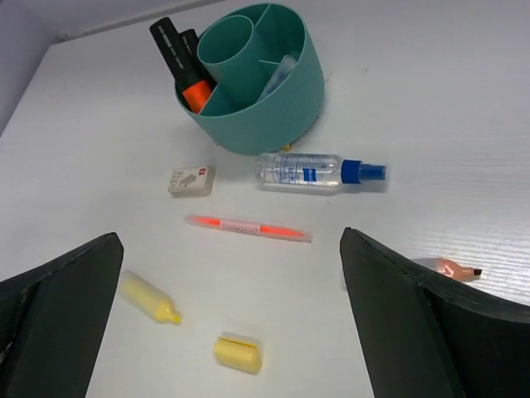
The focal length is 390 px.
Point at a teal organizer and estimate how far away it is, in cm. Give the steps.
Location: (261, 121)
Endpoints: (217, 21), (289, 142)
Apparent span = sqrt((289 - 217)^2 + (142 - 21)^2) = 141 px
Actual span ≈ 14.1 cm
Depth = focal length * actual span / apparent span = 390 * 14.1 / 141 = 39.0 cm
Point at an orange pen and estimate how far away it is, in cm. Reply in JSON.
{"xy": [249, 228], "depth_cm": 39.8}
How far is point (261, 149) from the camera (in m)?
0.401
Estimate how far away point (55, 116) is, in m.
0.683
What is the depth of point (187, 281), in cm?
40.5
